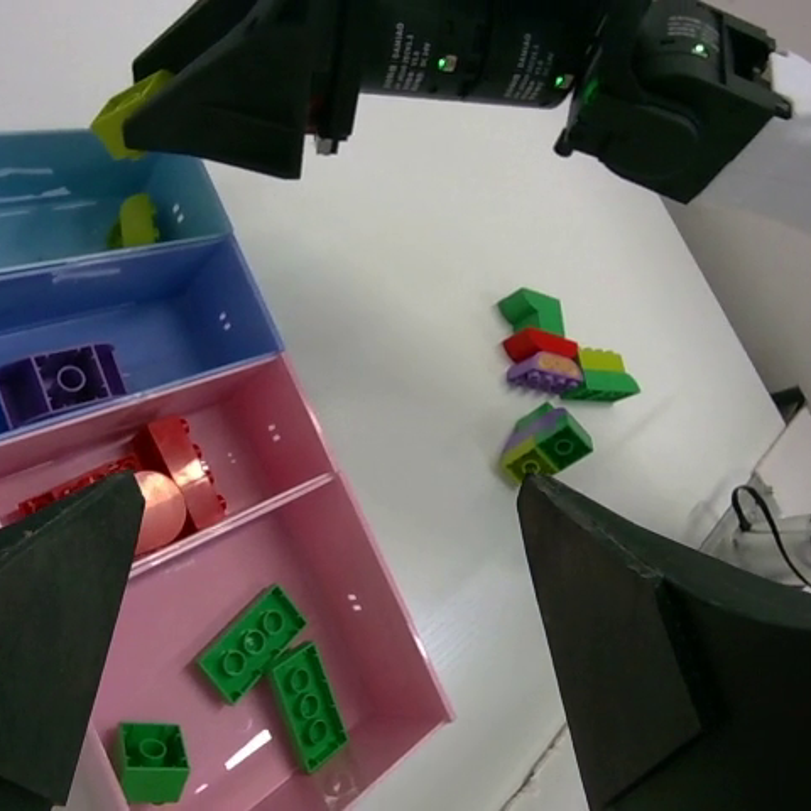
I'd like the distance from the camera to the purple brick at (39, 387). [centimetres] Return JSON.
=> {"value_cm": 32.1}
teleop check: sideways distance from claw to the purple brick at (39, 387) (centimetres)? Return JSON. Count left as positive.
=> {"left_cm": 14.6}
